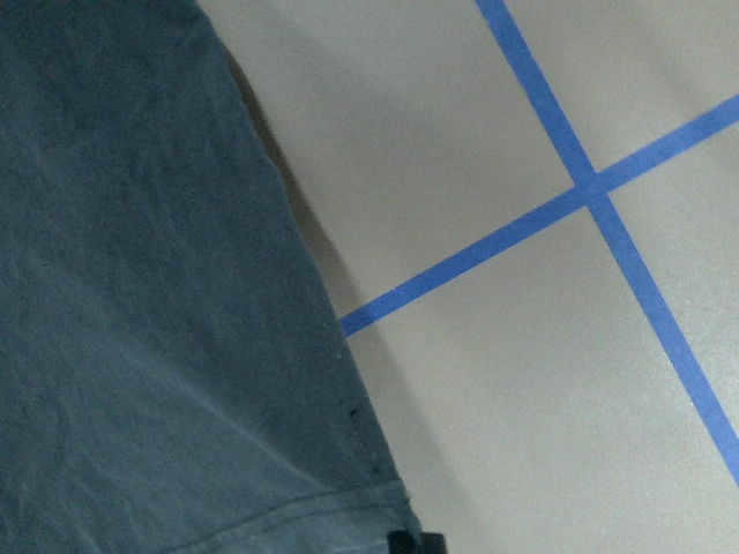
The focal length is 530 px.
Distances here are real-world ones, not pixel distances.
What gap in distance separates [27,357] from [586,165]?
292mm

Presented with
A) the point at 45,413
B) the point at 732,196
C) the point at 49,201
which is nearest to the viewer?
the point at 732,196

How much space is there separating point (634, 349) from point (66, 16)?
0.300 meters

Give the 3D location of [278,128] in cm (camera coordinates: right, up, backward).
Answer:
(-4.3, 6.9, -25.3)

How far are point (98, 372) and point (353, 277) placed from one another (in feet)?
0.452

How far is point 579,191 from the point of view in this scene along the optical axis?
235 millimetres

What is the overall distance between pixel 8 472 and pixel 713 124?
0.387 metres

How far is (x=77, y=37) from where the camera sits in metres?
0.239

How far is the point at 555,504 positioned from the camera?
0.270 m

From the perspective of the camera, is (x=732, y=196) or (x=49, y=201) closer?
(x=732, y=196)

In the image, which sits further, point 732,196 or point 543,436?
point 543,436

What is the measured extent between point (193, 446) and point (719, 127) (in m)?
0.278

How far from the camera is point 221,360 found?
9.74 inches

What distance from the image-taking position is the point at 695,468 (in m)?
0.254

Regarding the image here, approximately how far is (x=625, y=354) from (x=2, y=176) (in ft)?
1.010

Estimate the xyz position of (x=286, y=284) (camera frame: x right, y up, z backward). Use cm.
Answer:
(-3.7, -0.4, -24.1)

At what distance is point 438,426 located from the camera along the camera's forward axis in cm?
27.6

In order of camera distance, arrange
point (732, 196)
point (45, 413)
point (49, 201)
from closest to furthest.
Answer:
point (732, 196)
point (49, 201)
point (45, 413)

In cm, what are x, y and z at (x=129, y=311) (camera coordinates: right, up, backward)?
(-11.4, -1.7, -25.4)

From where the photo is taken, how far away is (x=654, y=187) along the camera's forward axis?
0.230 meters

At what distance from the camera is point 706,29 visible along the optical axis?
0.214m

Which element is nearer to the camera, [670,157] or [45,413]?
[670,157]

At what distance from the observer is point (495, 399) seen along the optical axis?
0.269m
